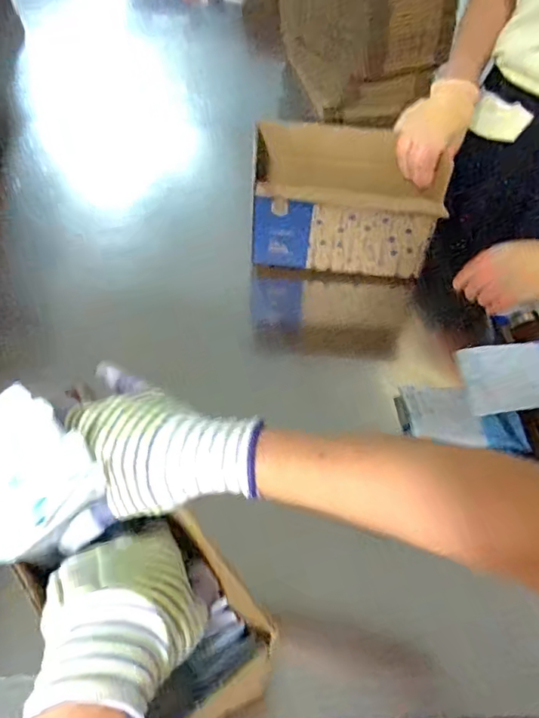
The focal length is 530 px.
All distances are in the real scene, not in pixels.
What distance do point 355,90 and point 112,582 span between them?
102.8cm

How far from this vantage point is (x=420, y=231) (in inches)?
27.75

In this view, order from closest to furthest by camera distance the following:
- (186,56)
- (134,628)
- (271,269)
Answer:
(134,628) → (271,269) → (186,56)

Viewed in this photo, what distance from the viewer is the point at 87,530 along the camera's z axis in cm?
36.7

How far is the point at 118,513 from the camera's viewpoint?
34.2cm

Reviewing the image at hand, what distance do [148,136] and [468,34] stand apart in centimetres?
177.1

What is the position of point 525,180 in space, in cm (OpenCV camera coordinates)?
(33.0, -23.1, 68.9)

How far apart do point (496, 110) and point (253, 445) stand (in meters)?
0.613

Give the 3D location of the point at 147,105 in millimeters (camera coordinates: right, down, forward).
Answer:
(-498, -1037, 2177)

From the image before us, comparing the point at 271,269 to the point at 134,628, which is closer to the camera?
the point at 134,628

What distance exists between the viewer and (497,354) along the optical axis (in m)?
0.567

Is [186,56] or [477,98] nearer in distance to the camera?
[477,98]

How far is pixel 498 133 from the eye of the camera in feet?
2.276

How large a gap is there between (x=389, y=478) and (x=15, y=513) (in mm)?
225

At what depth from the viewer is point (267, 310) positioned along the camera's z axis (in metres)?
0.810

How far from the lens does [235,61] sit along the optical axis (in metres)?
2.038

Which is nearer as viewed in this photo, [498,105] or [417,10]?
[498,105]

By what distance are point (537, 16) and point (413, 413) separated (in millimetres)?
465

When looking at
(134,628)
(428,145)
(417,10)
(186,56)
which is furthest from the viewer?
(186,56)

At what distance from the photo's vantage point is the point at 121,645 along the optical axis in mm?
269

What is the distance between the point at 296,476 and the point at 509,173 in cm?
57.3

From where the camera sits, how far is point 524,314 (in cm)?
63.2

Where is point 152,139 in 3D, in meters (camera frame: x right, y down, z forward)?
(-0.498, -0.934, 2.264)
